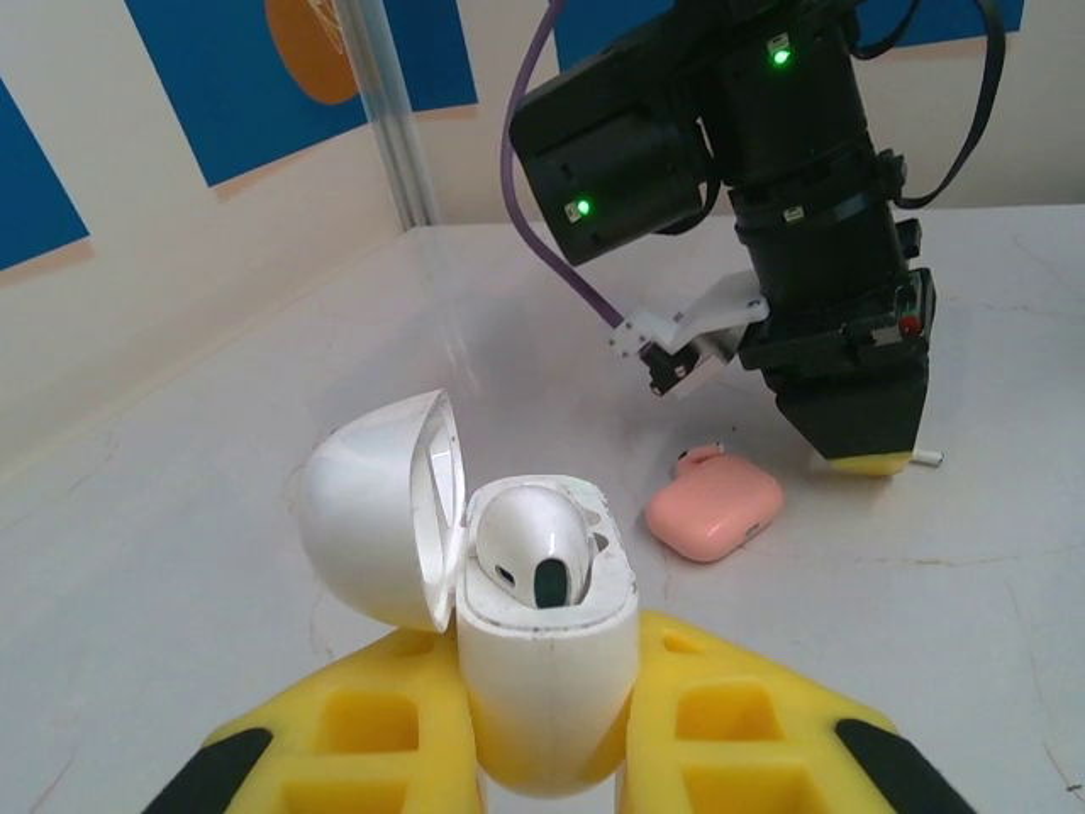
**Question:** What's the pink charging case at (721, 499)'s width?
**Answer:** About 1.7 in, judging by the image.

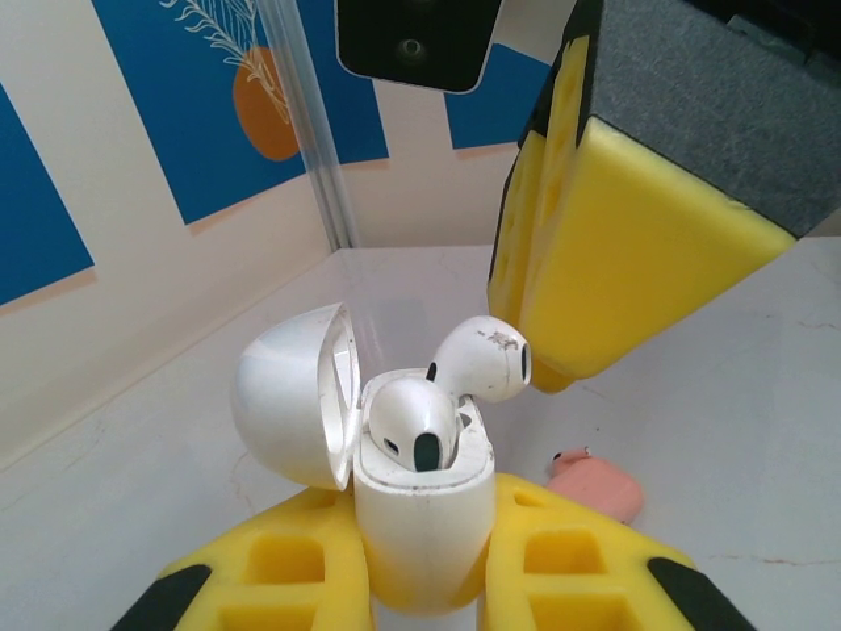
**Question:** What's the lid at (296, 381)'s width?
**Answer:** About 0.8 in, judging by the image.

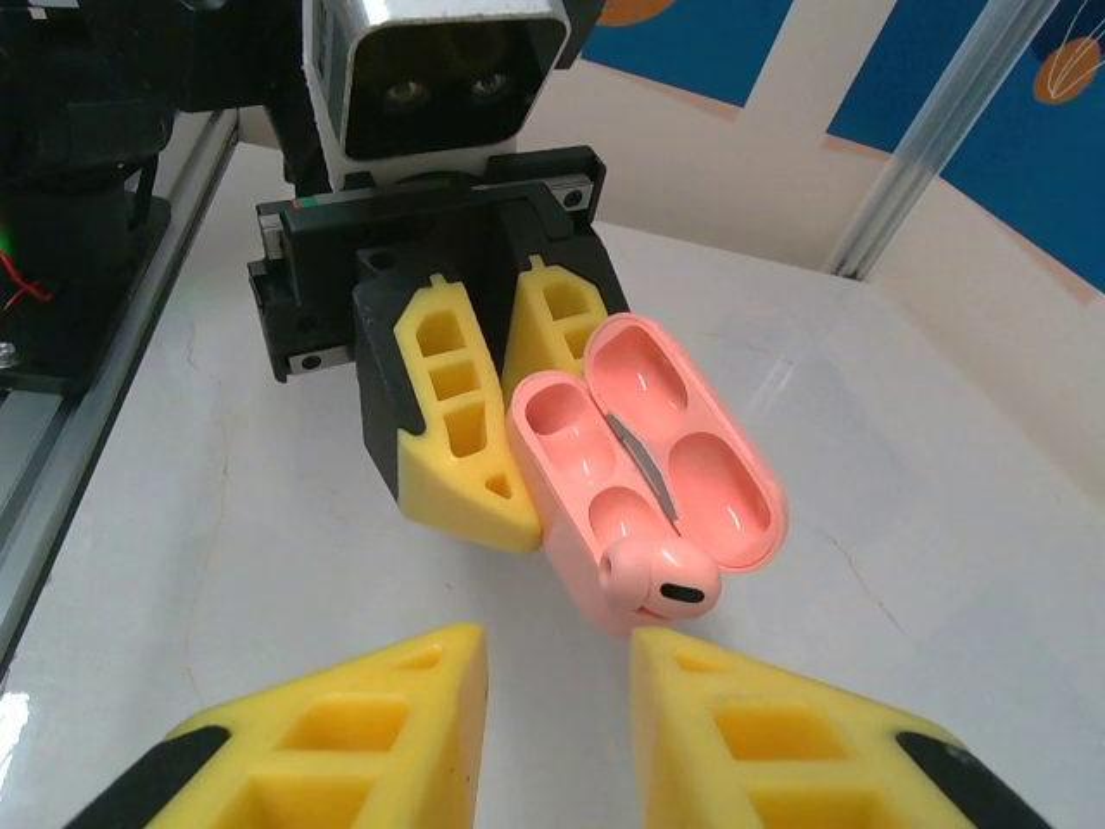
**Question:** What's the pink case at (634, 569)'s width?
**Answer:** About 1.9 in, judging by the image.

